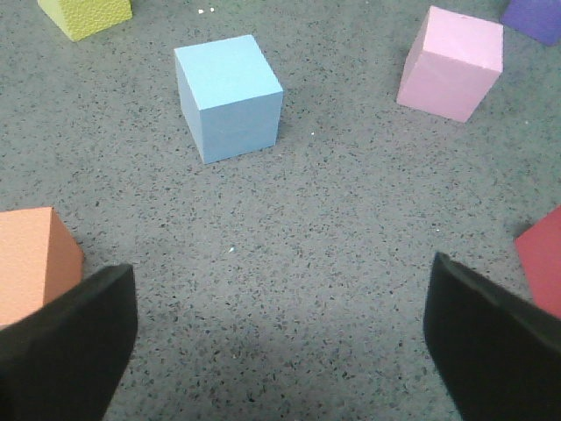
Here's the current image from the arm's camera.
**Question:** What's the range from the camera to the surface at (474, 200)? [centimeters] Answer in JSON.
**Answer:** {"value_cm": 33.6}

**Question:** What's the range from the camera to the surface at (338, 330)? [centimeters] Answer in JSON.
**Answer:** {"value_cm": 27.1}

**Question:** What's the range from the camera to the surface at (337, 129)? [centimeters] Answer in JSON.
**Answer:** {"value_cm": 36.0}

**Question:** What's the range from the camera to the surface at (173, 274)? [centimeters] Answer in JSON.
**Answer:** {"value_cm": 27.9}

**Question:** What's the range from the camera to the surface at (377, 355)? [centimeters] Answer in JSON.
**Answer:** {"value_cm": 26.6}

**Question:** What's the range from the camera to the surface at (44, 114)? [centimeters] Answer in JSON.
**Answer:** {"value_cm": 33.6}

